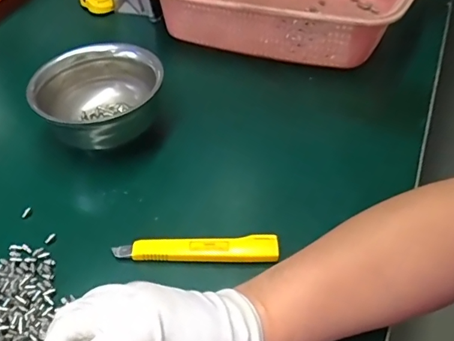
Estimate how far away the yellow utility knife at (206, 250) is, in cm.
35.7
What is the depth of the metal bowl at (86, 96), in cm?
44.9
